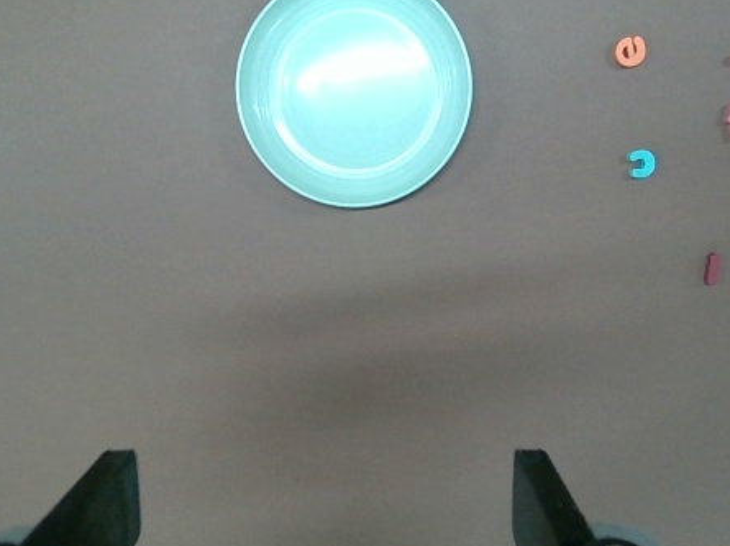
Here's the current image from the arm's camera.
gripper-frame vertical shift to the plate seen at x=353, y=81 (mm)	up 151
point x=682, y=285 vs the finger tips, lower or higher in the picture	higher
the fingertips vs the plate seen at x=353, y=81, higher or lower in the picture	lower
